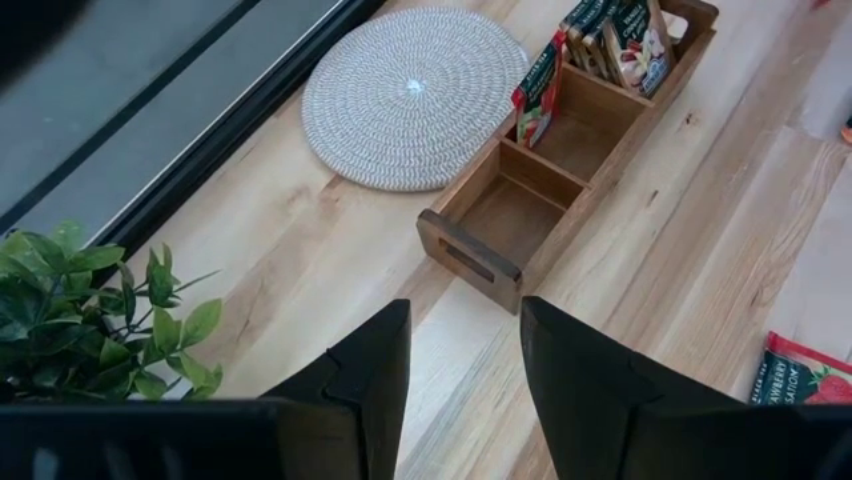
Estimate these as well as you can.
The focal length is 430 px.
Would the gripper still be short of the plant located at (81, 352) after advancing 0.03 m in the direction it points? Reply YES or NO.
YES.

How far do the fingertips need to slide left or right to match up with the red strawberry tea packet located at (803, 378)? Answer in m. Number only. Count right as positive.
0.21

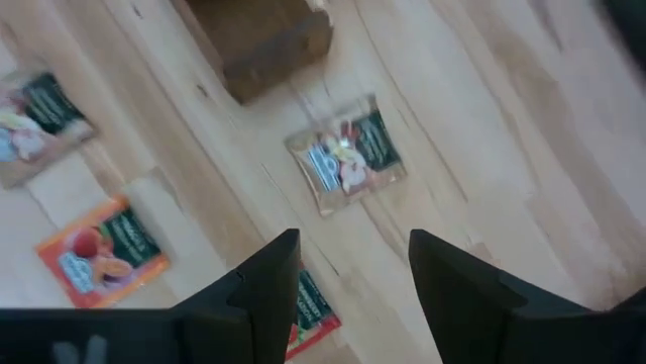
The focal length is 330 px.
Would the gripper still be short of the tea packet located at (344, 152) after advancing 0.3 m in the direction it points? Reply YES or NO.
NO.

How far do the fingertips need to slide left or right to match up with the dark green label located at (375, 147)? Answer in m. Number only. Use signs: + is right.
0.03

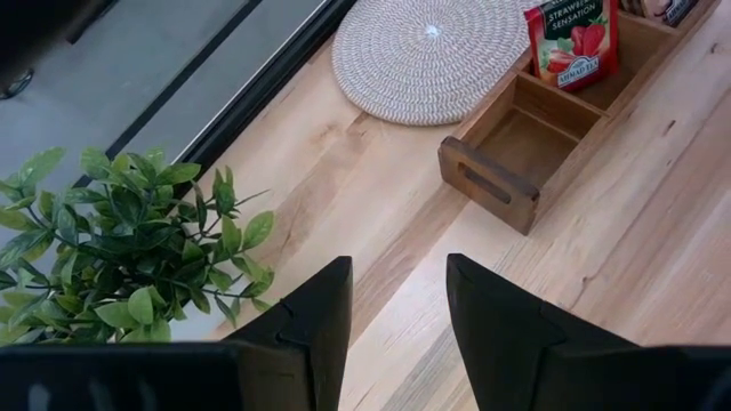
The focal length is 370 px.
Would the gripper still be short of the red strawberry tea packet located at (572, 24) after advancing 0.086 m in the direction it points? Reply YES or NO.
YES.

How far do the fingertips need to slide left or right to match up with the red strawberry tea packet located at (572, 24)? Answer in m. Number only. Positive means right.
0.13

